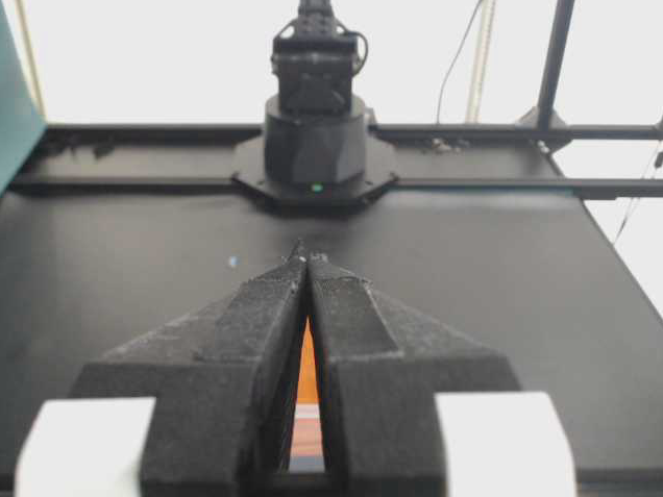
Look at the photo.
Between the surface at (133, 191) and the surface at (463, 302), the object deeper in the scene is the surface at (133, 191).
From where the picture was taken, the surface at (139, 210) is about 64.8 centimetres away.
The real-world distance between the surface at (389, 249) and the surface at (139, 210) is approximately 24.9 centimetres.
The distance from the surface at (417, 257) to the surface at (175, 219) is 23.3 centimetres.
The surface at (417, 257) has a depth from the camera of 58.6 centimetres.
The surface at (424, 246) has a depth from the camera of 60.2 centimetres.
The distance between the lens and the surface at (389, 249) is 59.7 centimetres.
